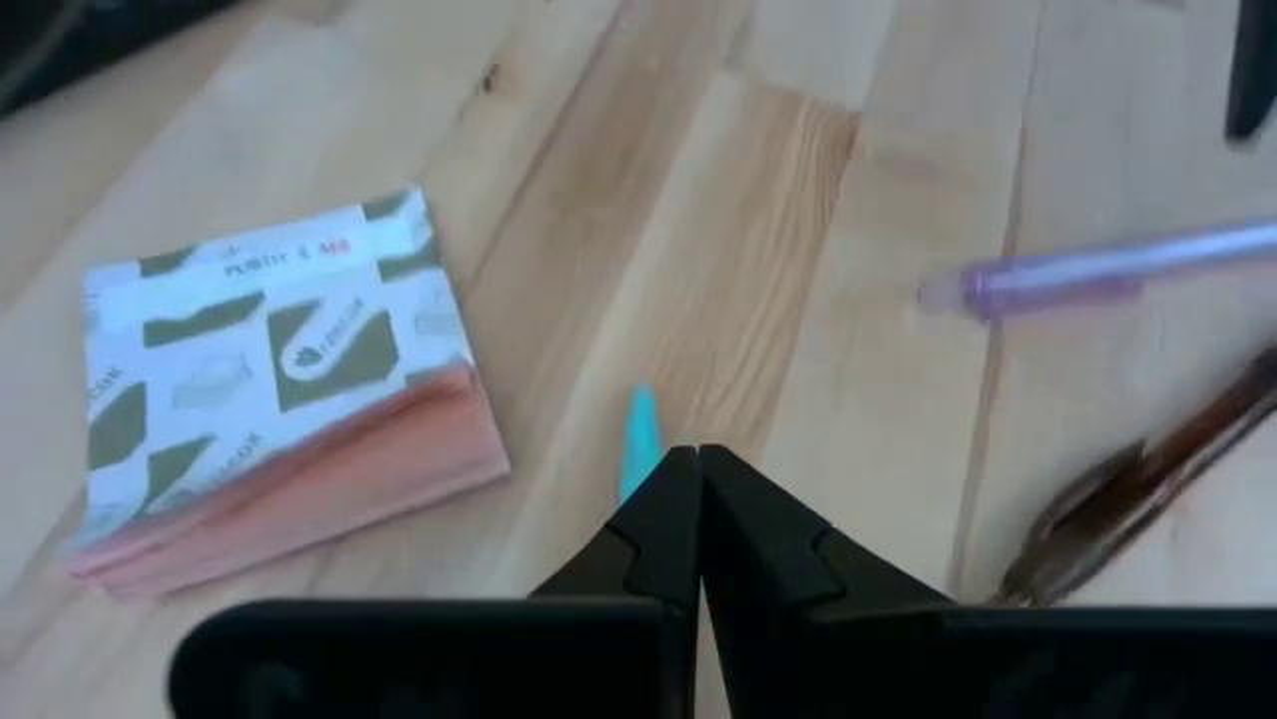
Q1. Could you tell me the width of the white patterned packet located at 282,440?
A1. about 7.6 cm

